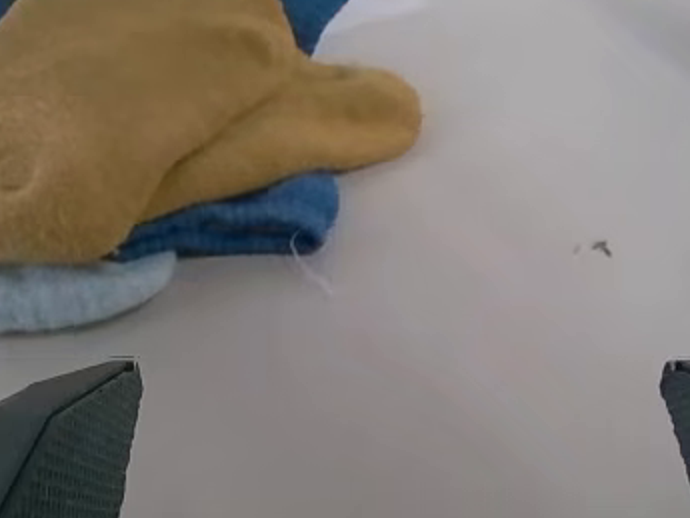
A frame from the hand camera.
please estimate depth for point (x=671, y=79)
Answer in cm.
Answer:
39.4 centimeters
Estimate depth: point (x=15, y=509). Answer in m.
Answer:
0.064 meters
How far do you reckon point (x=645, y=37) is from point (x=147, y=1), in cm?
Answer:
27.4 centimeters
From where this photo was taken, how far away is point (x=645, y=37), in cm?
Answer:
43.1 centimeters
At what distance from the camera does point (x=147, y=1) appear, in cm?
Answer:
28.3 centimeters
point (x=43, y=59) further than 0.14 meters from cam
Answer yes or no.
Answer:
yes
